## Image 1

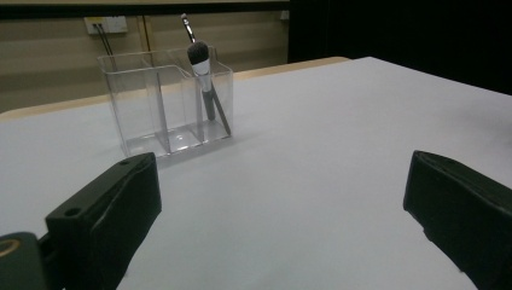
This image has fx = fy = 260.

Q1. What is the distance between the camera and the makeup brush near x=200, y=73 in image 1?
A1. roughly 277 mm

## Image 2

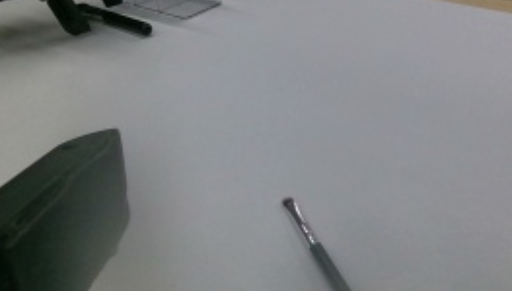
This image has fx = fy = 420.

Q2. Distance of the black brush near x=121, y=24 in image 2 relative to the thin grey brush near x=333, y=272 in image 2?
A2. roughly 345 mm

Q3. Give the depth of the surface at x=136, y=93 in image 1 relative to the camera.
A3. roughly 244 mm

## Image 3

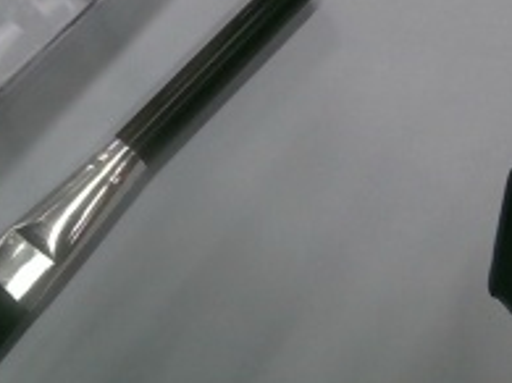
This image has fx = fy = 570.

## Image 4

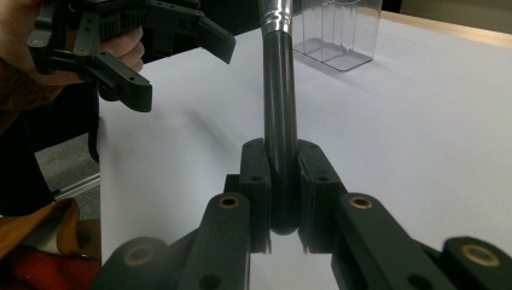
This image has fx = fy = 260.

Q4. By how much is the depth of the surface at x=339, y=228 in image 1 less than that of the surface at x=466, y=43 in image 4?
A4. 132 mm

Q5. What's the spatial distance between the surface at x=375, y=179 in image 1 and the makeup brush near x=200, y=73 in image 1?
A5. roughly 217 mm

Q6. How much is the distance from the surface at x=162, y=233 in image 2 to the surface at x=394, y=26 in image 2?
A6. roughly 292 mm

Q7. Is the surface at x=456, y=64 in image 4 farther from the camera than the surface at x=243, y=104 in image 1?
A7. no

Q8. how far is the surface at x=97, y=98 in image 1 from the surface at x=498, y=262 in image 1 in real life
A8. roughly 552 mm

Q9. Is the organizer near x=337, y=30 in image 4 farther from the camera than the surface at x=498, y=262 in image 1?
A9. yes

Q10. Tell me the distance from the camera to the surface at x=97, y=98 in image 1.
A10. roughly 475 mm

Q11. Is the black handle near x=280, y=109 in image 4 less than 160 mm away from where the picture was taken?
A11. yes

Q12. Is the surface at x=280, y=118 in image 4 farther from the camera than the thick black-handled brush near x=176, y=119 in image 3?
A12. no

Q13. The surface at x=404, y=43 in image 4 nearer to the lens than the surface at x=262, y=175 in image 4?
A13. no

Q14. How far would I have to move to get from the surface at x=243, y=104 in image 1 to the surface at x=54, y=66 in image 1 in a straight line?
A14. roughly 1214 mm

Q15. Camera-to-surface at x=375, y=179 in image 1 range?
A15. roughly 278 mm

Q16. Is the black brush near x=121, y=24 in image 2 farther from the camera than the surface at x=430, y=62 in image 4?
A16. yes

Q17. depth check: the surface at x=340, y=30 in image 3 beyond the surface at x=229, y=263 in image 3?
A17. yes

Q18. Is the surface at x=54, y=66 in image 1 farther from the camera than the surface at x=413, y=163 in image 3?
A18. yes

